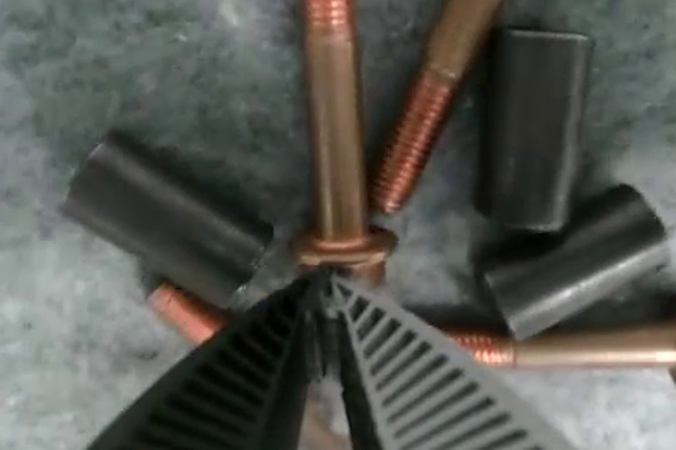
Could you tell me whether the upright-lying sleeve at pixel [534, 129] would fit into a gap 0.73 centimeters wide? nope
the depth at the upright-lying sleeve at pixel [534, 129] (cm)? 11.9 centimeters.
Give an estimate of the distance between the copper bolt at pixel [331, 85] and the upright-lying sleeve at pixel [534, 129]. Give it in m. About 0.036 meters, straight-line.
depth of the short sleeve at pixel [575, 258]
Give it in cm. About 13.0 centimeters.
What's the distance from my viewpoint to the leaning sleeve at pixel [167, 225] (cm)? That's 12.4 centimeters.
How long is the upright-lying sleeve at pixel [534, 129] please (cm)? Maybe 3.5 centimeters.
